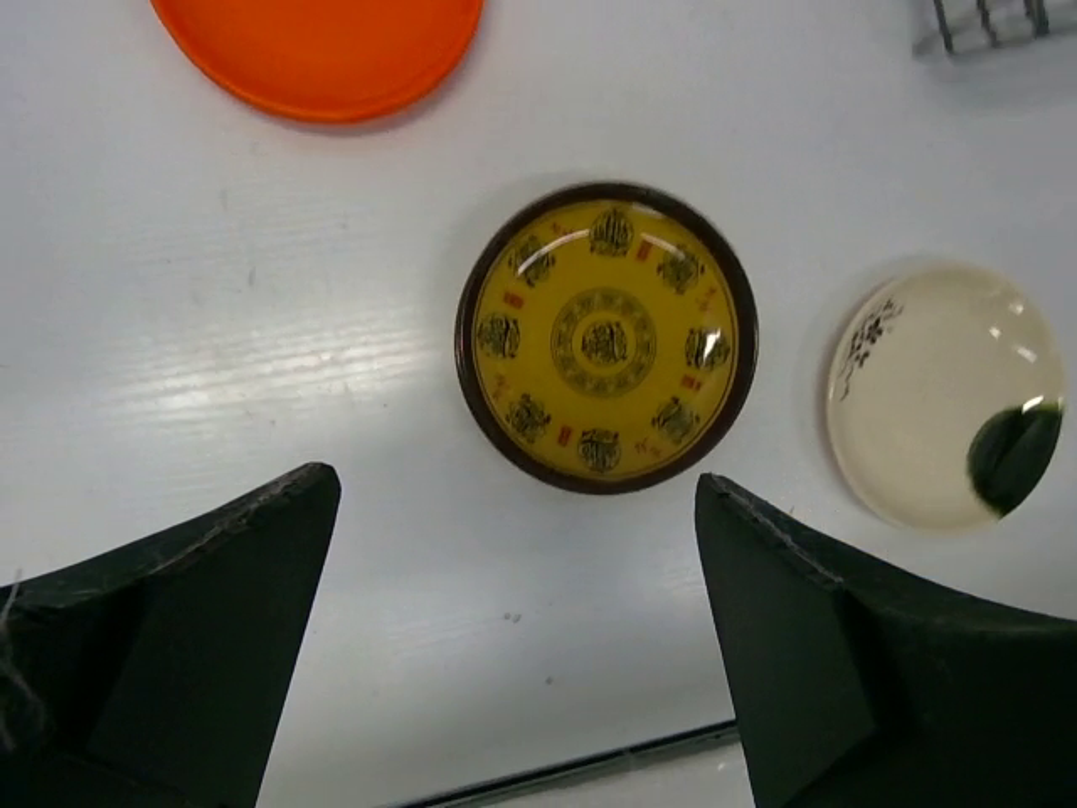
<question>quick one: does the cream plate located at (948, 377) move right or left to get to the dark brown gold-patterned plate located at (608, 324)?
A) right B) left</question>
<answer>B</answer>
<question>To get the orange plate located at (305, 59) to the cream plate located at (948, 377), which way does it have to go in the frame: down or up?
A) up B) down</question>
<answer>B</answer>
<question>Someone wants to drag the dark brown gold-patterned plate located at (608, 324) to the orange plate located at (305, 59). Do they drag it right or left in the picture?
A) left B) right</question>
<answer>A</answer>
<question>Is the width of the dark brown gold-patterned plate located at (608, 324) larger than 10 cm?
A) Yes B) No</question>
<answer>A</answer>
